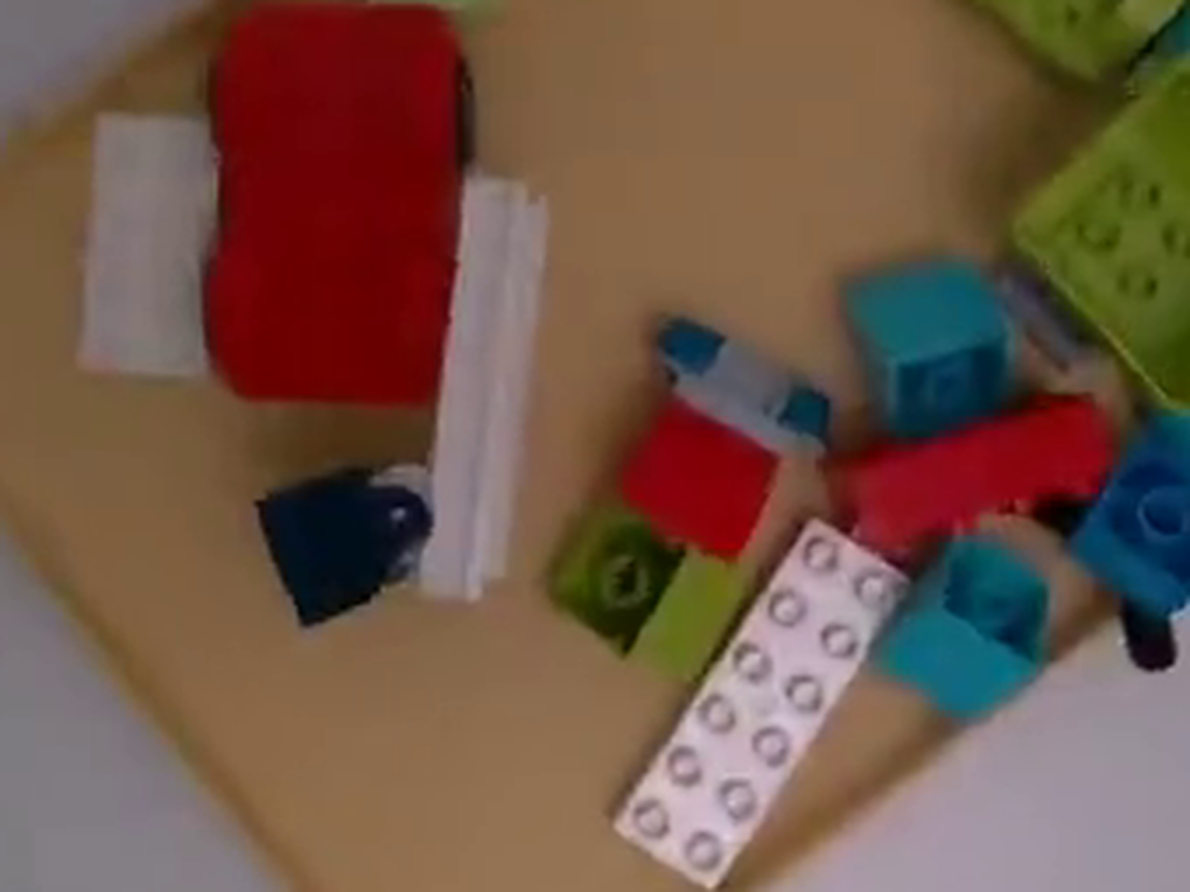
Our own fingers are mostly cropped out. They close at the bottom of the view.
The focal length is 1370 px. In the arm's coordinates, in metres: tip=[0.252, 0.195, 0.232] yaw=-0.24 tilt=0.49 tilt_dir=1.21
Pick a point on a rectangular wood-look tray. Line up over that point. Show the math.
Rectangular wood-look tray: pixel (439, 886)
Spot straight below the gripper: (569, 563)
Error right in the picture ≈ -0.035 m
Error up in the picture ≈ -0.086 m
Picture right, in the arm's axes = (cos(yaw), sin(yaw)) = (cos(-0.24), sin(-0.24)) = (0.971, -0.238)
Picture up, in the arm's axes = (-sin(yaw), cos(yaw)) = (0.238, 0.971)
Move = error right * picture right + error up * picture up = -0.035 * (0.971, -0.238) + (-0.086) * (0.238, 0.971) = (-0.054, -0.075) m
Target = tip + move = (0.252, 0.195) + (-0.054, -0.075) = (0.198, 0.120) m
Length of the move = sqrt((-0.054)^2 + (-0.075)^2) = 0.092 m
Lined up to begin with (within 0.02 m)? 0.092 >= 0.02, so no
